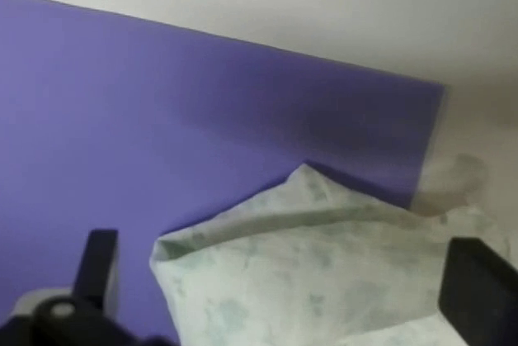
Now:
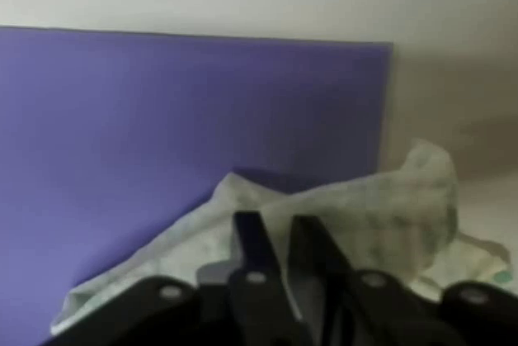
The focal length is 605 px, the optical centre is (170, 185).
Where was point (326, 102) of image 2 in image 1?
[386, 121]
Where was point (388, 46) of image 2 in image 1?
[442, 86]
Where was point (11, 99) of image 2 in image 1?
[141, 77]
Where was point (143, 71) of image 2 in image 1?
[250, 73]
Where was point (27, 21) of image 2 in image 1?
[168, 19]
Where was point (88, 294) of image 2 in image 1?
[175, 244]
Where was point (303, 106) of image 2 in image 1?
[369, 120]
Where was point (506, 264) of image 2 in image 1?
hidden
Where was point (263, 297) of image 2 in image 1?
on the gripper
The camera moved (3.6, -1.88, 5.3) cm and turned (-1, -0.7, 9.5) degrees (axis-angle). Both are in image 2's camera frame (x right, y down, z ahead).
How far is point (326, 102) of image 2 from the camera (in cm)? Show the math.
In image 1: (386, 121)
Lens distortion: small
With the camera's turn undone = (386, 121) rotated by (1, 0.7, -9.5) degrees = (380, 74)
Shift in x = 380 - 326 = 54 px
Pixels from centre = 380 - 170 = 210 px
Depth = (focal length × move right - pixels from centre × move ahead) / shift = (605 × 3.6 - 210 × 5.3) / 54 = (2178 - 1113) / 54 = 1065 / 54 = 19.7 cm
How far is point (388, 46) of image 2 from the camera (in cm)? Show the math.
In image 1: (442, 86)
Lens distortion: small
With the camera's turn undone = (442, 86) rotated by (1, 0.7, -9.5) degrees = (431, 30)
Shift in x = 431 - 388 = 43 px
Pixels from centre = 431 - 170 = 261 px
Depth = (focal length × move right - pixels from centre × move ahead) / shift = (605 × 3.6 - 261 × 5.3) / 43 = (2178 - 1383.3) / 43 = 794.7 / 43 = 18.5 cm
